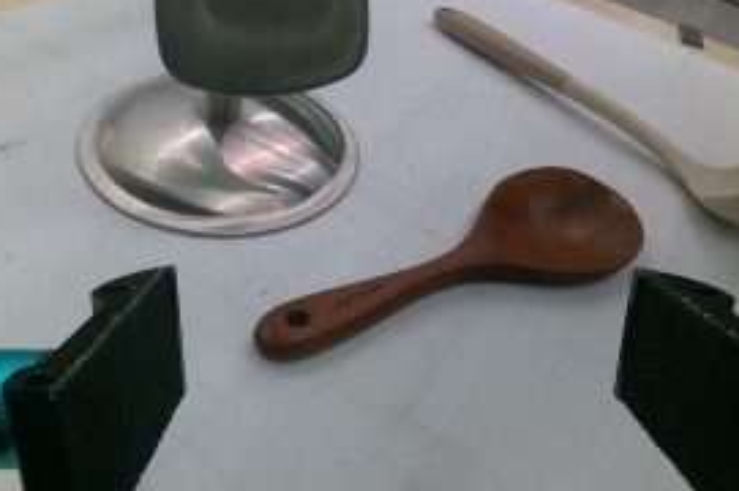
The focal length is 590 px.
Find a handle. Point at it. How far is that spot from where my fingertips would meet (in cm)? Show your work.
Where the fingertips would meet: pixel (394, 311), depth ≈ 11.4 cm
Handle: pixel (325, 317), depth ≈ 23.6 cm
Forward = object depth - fingertip depth = 23.6 - 11.4 = 12.2 cm
Right of the fingertips ≈ -1.7 cm
Down from the fingertips ≈ 1.1 cm
Total distance = sqrt(forward^2 + right^2 + down^2) = sqrt(12.2^2 + (-1.7)^2 + 1.1^2) = 12.4 cm
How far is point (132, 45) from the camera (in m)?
0.382
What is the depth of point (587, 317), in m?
0.276
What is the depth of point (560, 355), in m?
0.257
